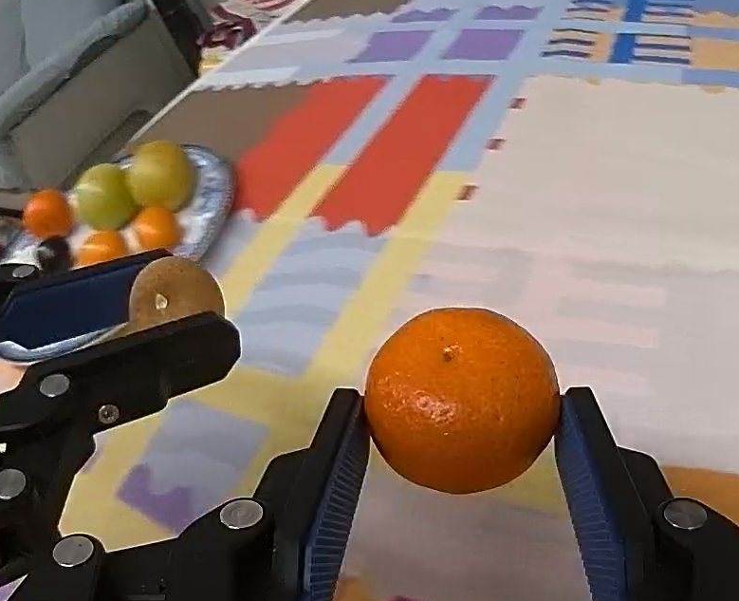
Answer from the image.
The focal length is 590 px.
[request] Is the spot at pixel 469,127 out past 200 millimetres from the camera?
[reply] yes
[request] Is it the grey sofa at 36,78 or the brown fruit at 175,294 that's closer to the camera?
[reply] brown fruit
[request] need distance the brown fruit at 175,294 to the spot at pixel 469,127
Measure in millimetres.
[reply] 269
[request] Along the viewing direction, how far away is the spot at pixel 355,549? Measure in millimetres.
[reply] 201
